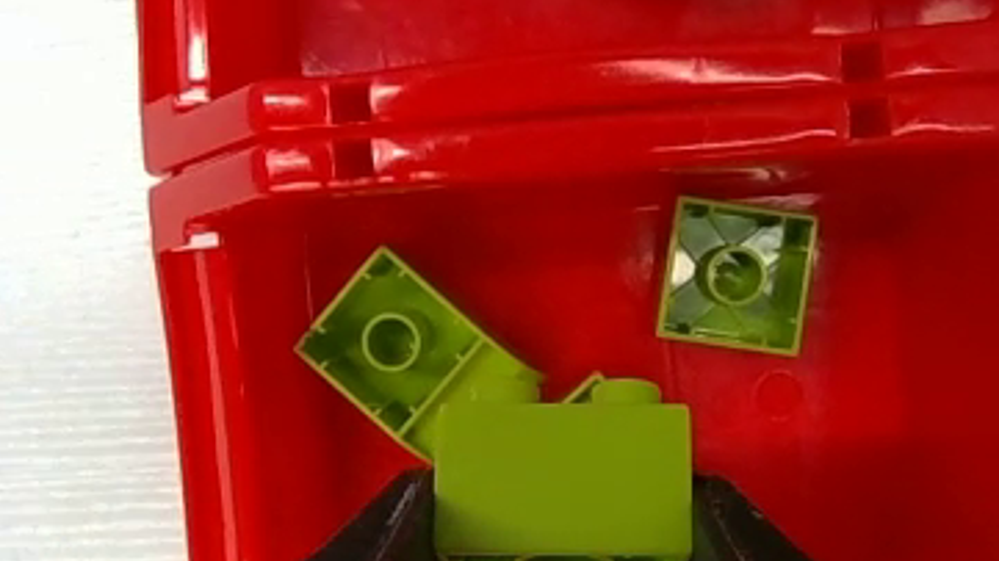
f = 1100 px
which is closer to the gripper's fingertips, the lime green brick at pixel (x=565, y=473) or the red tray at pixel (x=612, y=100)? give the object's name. lime green brick
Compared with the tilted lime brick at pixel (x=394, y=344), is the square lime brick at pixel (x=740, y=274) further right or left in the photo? right
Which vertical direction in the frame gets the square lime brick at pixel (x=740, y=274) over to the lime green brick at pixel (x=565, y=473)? down
